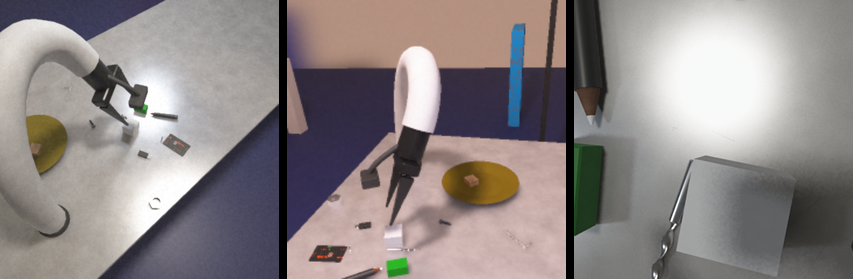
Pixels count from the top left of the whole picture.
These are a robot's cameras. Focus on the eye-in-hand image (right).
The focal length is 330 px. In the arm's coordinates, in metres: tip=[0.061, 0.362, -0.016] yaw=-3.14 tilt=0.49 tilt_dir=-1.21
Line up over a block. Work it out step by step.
Block: at (737, 214)
Spot straight below the gripper: (714, 201)
Gap right in the picture ≈ 0.010 m
Gap up in the picture ≈ -0.005 m
Picture right, in the arm's axes = (cos(yaw), sin(yaw)) = (cos(-3.14), sin(-3.14)) = (-1.000, -0.002)
Picture up, in the arm's axes = (-sin(yaw), cos(yaw)) = (0.002, -1.000)
Move = gap right · picture right + gap up · picture up = 0.010 · (-1.000, -0.002) + (-0.005) · (0.002, -1.000) = (-0.010, 0.005) m
Target = tip + move = (0.061, 0.362) + (-0.010, 0.005) = (0.051, 0.367) m
Length of the move = √((-0.010)² + 0.005²) = 0.011 m
Lined up before moving (within 0.02 m)? 0.011 < 0.02, so yes
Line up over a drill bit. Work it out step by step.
Drill bit: at (673, 222)
Spot straight below the gripper: (714, 201)
Gap right in the picture ≈ -0.027 m
Gap up in the picture ≈ -0.019 m
Picture right, in the arm's axes = (cos(yaw), sin(yaw)) = (cos(-3.14), sin(-3.14)) = (-1.000, -0.002)
Picture up, in the arm's axes = (-sin(yaw), cos(yaw)) = (0.002, -1.000)
Move = gap right · picture right + gap up · picture up = -0.027 · (-1.000, -0.002) + (-0.019) · (0.002, -1.000) = (0.027, 0.019) m
Target = tip + move = (0.061, 0.362) + (0.027, 0.019) = (0.088, 0.381) m
Length of the move = √(0.027² + 0.019²) = 0.033 m
Lined up before moving (within 0.02 m)? 0.033 ≥ 0.02, so no
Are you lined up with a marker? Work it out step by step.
Marker: at (584, 54)
Spot straight below the gripper: (714, 201)
Gap right in the picture ≈ -0.077 m
Gap up in the picture ≈ 0.075 m
Picture right, in the arm's axes = (cos(yaw), sin(yaw)) = (cos(-3.14), sin(-3.14)) = (-1.000, -0.002)
Picture up, in the arm's axes = (-sin(yaw), cos(yaw)) = (0.002, -1.000)
Move = gap right · picture right + gap up · picture up = -0.077 · (-1.000, -0.002) + 0.075 · (0.002, -1.000) = (0.077, -0.075) m
Target = tip + move = (0.061, 0.362) + (0.077, -0.075) = (0.138, 0.287) m
Length of the move = √(0.077² + (-0.075)²) = 0.107 m
Lined up (within 0.02 m)? 0.107 ≥ 0.02, so no
